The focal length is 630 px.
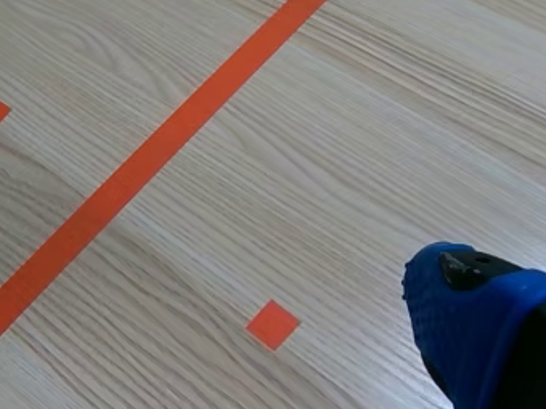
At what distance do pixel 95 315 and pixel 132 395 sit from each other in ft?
0.155

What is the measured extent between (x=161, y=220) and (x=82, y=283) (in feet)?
0.178

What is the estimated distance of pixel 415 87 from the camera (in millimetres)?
384

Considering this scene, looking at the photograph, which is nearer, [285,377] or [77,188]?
[285,377]

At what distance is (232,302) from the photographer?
321mm

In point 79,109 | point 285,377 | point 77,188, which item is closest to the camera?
point 285,377

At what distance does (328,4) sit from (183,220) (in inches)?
6.95

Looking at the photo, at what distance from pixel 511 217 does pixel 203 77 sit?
19.5cm

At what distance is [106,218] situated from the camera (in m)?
0.344

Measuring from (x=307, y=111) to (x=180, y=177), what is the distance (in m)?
0.085

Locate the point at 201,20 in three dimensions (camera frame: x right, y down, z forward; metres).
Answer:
(-0.047, -0.119, 0.412)

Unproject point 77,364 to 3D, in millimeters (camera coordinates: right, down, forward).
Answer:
(-98, 81, 306)

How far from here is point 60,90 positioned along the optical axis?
1.269ft

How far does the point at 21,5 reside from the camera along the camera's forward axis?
0.421 metres

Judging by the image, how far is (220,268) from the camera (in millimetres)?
330

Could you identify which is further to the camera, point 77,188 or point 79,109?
point 79,109

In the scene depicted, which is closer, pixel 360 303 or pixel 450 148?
pixel 360 303

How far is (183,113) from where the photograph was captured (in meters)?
0.377

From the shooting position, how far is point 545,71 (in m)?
0.388

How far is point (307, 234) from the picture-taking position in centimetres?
33.9

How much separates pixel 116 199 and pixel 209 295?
8.0 centimetres

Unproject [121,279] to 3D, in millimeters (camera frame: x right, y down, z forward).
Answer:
(-81, 40, 327)

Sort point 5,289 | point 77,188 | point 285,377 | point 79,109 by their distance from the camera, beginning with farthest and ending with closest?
1. point 79,109
2. point 77,188
3. point 5,289
4. point 285,377
